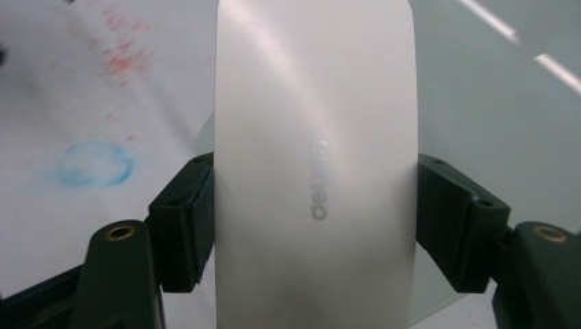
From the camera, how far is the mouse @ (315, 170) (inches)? Somewhere near 3.4 in.
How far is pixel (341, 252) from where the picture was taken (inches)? Its depth is about 3.5 in.
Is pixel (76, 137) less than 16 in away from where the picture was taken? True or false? True.
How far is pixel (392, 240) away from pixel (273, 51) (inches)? It's about 2.6 in.
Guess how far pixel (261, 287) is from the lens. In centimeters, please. 9.0 cm from the camera.
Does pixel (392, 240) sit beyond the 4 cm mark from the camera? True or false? True.
